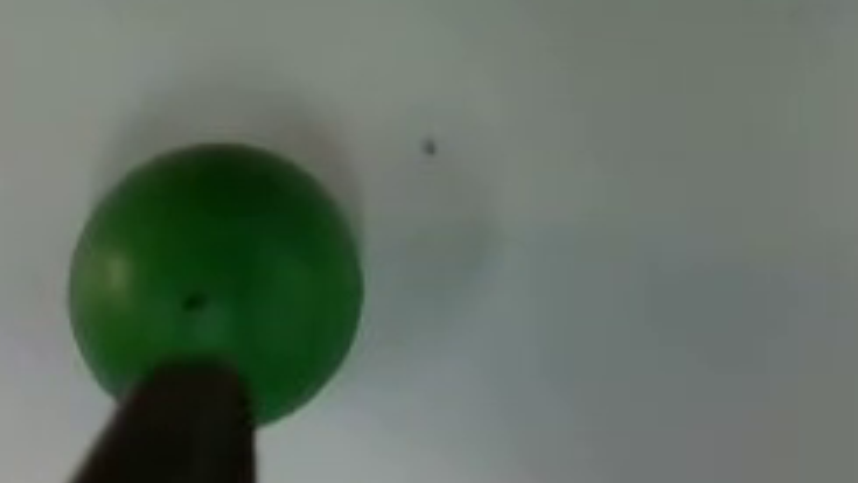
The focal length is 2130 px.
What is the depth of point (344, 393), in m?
0.338
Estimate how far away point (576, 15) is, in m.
0.345
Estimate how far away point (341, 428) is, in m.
0.337
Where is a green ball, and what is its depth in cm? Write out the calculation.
Position in the image: (211, 281)
Edges: (75, 254), (361, 304)
Apparent span = √((361 - 75)² + (304 - 254)²) = 290 px
Actual span ≈ 4.2 cm
Distance = focal length · actual span / apparent span = 2130 · 4.2 / 290 = 30.8 cm
